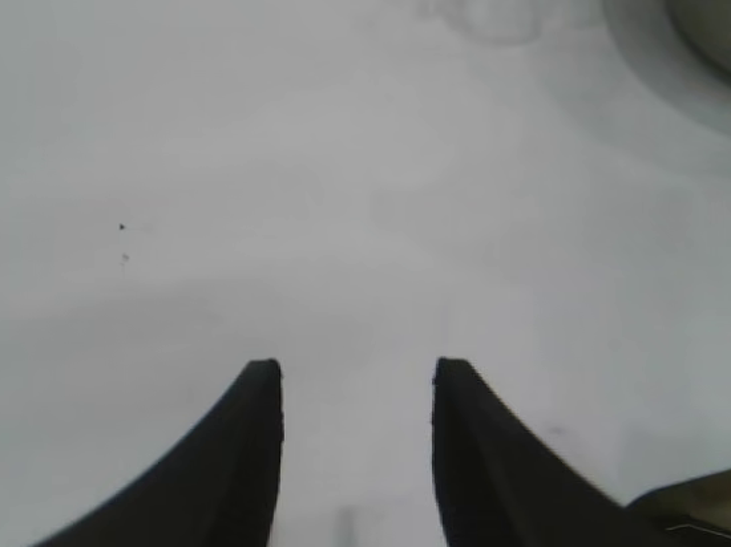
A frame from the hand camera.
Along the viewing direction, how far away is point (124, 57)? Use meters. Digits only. 0.420
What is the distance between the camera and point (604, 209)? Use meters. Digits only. 0.379
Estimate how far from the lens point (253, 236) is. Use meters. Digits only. 0.370
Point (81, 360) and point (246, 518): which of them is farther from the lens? point (81, 360)
